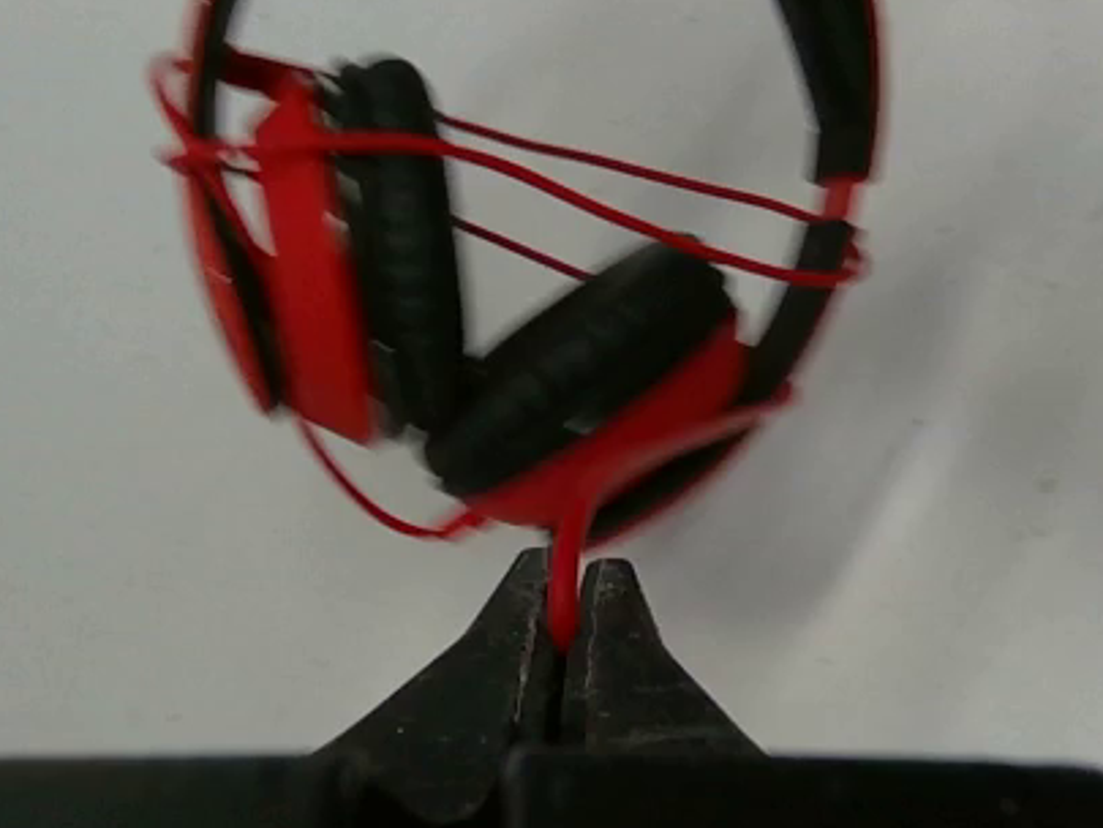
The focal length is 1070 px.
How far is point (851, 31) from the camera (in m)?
0.244
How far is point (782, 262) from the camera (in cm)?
40.0
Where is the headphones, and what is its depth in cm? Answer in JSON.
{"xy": [614, 401], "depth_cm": 24.5}
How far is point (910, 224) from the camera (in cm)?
38.9
